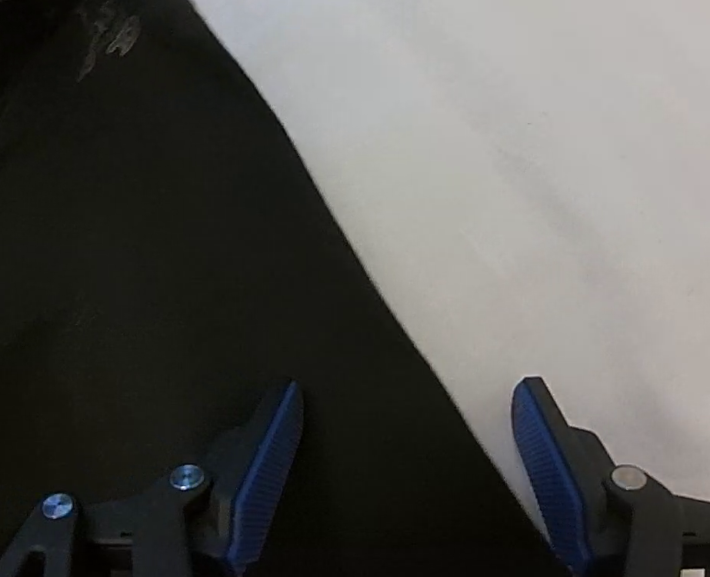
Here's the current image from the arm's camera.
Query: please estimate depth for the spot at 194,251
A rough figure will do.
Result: 144 millimeters
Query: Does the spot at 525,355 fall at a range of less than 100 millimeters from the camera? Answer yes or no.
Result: No
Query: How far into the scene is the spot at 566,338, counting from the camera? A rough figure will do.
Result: 143 millimeters
